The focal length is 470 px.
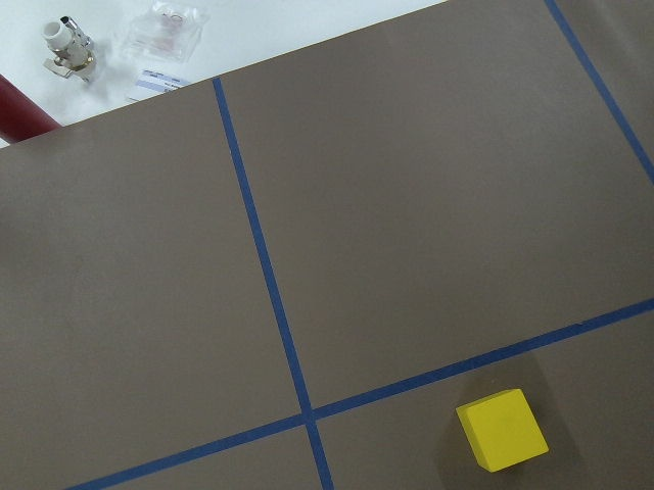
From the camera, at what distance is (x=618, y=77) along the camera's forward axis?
0.514 meters

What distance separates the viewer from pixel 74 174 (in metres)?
0.550

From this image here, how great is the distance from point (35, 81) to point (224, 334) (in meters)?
0.516

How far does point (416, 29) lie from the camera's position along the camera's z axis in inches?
22.03

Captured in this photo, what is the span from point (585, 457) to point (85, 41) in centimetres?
78.1

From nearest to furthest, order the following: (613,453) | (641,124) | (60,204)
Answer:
(613,453) < (641,124) < (60,204)

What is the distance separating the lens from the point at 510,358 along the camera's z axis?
441 mm

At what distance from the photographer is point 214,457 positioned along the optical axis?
0.442 metres

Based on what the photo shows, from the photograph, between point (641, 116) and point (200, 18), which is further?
point (200, 18)

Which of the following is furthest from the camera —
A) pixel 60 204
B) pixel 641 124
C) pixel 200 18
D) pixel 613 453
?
pixel 200 18

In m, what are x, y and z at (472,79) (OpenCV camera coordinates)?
(0.163, -0.189, 0.532)

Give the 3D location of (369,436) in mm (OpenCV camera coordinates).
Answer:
(39, 174, 434)

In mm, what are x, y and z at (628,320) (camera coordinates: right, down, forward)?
(281, 68, 441)

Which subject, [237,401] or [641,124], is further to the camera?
[641,124]

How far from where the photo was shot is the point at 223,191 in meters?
0.523

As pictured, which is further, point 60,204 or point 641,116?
point 60,204

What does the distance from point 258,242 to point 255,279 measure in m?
0.040

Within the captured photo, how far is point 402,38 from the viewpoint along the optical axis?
558mm

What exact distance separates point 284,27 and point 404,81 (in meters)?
0.235

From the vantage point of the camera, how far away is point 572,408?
1.390ft

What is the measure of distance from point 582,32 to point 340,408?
1.612 ft

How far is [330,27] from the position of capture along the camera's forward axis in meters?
0.662

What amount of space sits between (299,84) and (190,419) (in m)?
0.382
